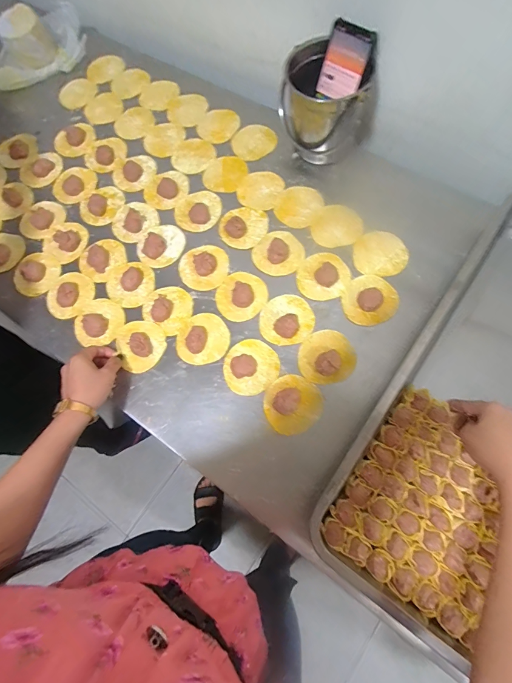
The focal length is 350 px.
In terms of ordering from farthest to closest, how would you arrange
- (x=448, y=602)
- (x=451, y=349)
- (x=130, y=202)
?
1. (x=451, y=349)
2. (x=130, y=202)
3. (x=448, y=602)

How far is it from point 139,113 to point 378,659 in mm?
1522

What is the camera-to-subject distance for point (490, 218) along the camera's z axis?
517mm

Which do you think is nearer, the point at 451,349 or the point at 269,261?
the point at 269,261

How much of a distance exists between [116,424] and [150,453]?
16.3 cm

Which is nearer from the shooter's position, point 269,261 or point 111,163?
point 269,261

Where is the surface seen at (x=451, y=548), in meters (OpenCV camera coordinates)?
(0.224, 0.237, 0.403)

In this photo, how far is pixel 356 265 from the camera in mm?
552

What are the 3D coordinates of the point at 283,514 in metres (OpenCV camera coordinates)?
(0.036, 0.223, 0.452)

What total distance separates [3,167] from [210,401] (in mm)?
629

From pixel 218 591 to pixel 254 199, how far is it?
0.56 metres

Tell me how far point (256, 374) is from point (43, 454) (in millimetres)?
280

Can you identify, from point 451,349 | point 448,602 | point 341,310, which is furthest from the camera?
point 451,349

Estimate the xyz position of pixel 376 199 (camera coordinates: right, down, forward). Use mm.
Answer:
(209, -247, 607)

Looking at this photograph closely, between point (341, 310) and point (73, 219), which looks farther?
point (73, 219)

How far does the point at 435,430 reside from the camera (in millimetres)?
446

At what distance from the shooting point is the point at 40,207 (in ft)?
2.12

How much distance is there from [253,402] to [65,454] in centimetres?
24.6

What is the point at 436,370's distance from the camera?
2.557 ft

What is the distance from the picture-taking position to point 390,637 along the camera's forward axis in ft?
3.37

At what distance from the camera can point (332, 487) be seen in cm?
42.0

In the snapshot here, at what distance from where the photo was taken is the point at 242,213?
1.982ft

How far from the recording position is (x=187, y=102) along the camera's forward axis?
0.70 m
